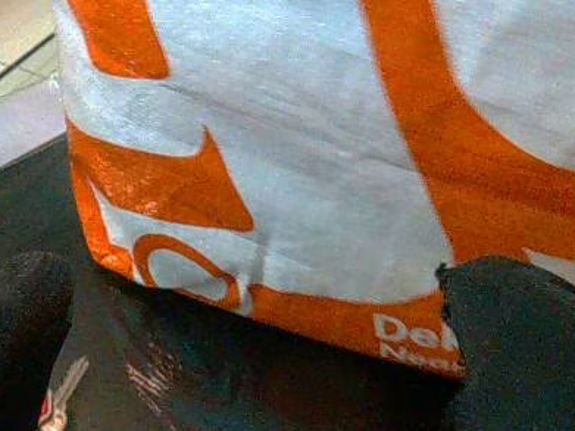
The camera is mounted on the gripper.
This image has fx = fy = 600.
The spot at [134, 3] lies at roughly 193 mm from the camera.
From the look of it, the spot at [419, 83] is 170 mm from the camera.
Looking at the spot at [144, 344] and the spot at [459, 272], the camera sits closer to the spot at [459, 272].
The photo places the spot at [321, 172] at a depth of 202 mm.
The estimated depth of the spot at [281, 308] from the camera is 262 mm.
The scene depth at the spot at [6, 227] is 321 mm.
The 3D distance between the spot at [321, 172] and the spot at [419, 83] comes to 46 mm.
